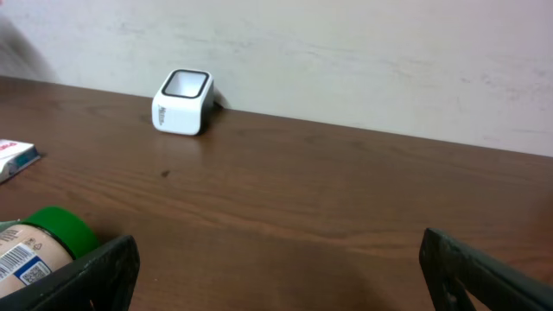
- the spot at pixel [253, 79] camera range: 23.5 inches
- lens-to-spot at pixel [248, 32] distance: 21.7 inches
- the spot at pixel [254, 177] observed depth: 16.3 inches
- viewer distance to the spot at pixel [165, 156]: 17.3 inches
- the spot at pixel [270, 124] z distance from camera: 22.7 inches
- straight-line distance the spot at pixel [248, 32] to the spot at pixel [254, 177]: 12.2 inches
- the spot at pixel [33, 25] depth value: 24.2 inches
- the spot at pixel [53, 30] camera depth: 24.1 inches
